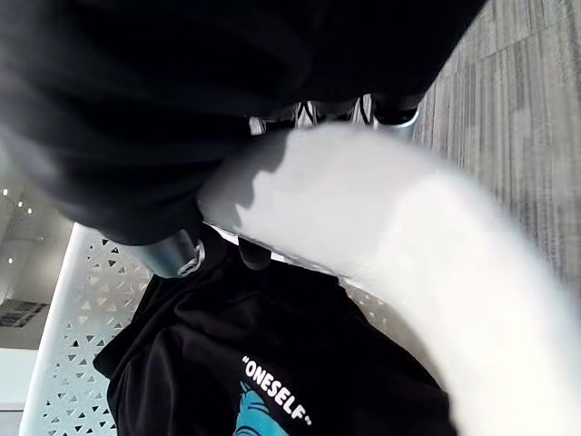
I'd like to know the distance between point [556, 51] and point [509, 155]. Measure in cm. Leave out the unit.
22.2

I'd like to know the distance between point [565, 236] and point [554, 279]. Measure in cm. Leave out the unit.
60.1

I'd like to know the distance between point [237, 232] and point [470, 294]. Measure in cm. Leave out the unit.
5.9

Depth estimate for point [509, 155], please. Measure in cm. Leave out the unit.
58.1

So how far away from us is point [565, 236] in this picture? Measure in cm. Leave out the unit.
48.3

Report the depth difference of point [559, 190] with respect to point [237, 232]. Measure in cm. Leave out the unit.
42.2

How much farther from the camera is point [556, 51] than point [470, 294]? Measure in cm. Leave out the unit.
49.3

